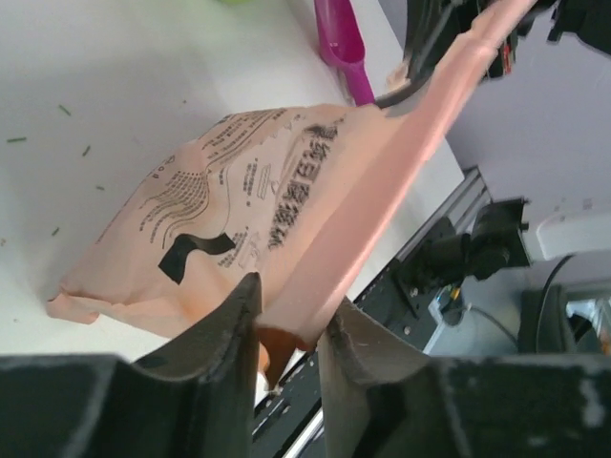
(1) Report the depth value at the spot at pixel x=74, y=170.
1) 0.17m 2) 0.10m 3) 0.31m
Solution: 3)
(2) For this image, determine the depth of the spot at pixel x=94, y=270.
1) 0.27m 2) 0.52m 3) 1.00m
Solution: 1)
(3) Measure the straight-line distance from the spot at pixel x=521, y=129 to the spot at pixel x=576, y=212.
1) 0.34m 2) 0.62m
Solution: 1)
